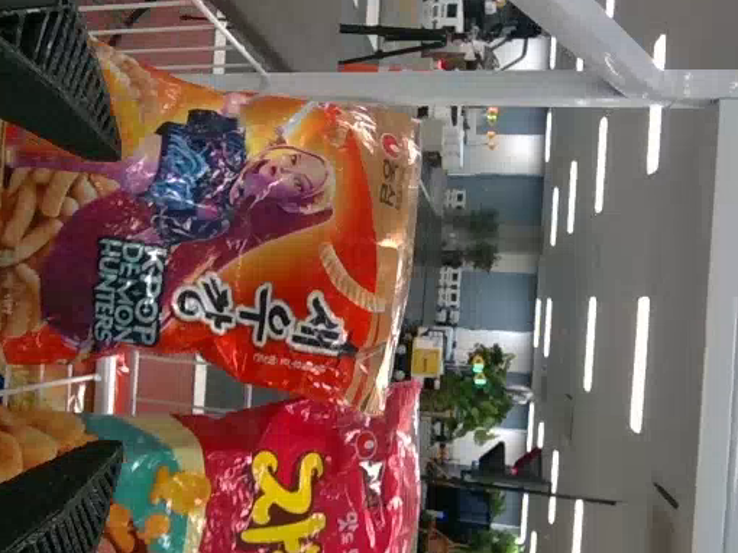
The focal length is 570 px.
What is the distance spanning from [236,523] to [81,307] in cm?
12.9

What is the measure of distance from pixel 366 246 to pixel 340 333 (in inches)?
1.86

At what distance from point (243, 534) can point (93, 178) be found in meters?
0.186

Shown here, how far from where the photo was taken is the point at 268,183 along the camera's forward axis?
287 mm

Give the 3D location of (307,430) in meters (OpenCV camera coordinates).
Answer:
(-0.032, 0.081, 0.297)

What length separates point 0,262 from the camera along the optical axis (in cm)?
25.8

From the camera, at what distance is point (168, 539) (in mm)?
262

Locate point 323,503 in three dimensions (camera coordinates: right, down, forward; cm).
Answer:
(-2.4, 11.8, 29.2)

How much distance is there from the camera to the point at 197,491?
0.267 metres

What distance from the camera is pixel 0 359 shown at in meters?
0.263

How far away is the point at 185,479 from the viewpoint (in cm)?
26.6

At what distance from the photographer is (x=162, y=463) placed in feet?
0.872

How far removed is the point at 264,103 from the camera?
0.966ft

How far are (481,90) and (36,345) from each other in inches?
10.51

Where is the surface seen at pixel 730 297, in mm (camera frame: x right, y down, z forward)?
(182, 11, 292)

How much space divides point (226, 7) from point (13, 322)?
0.807 m

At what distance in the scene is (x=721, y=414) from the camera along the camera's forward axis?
28.9cm

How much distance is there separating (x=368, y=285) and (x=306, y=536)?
5.24 inches
